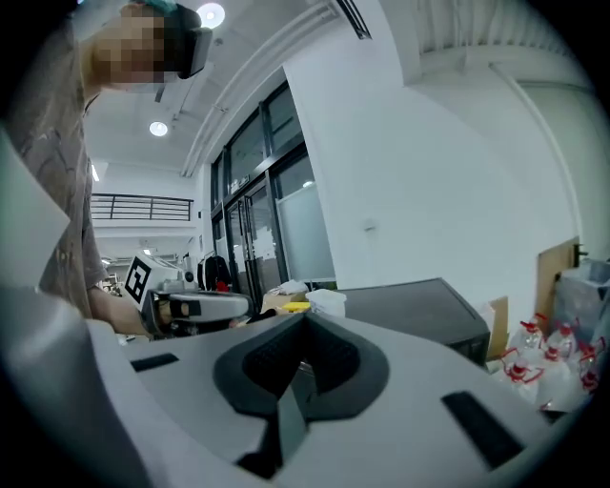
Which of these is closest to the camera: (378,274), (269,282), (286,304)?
(378,274)

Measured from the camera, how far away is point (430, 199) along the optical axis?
0.788m

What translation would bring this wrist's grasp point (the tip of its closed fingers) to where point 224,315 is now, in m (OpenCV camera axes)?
(-0.088, 0.034, 0.039)

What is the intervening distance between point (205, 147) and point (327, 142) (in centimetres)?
413.0

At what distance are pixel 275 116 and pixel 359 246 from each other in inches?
117.16

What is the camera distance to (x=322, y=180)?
4.253 feet

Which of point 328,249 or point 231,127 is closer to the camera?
point 328,249

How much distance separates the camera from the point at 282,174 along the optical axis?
2.166 metres

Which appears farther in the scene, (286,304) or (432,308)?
(286,304)

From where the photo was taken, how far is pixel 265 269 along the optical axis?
239.6cm

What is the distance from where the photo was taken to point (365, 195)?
1.073 m

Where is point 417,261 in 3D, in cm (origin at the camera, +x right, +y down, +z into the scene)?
(81.0, 14.1, 86.9)

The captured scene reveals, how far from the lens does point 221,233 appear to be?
347.9 centimetres

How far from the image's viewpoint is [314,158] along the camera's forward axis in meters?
1.337

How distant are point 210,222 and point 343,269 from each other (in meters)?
3.929

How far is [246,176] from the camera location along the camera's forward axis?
98.38 inches

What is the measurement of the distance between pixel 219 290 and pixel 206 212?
230.6 cm

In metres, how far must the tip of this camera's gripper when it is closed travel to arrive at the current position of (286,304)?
1.189

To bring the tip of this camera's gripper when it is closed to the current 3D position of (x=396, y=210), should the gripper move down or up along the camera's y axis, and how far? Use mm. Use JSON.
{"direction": "up", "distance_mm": 288}

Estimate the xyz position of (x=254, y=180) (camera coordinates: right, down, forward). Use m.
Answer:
(-0.910, -1.101, 2.378)

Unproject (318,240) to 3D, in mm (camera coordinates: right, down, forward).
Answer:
(171, -17, 1745)

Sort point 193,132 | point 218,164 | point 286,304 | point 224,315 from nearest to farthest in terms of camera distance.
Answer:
point 224,315, point 286,304, point 193,132, point 218,164

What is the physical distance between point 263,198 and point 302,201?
86.3cm

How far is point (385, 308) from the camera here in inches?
17.01

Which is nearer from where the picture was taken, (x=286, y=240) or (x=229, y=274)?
(x=286, y=240)

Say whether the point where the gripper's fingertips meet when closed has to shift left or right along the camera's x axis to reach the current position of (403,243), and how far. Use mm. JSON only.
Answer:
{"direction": "right", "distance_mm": 728}

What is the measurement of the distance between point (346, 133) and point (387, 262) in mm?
1183
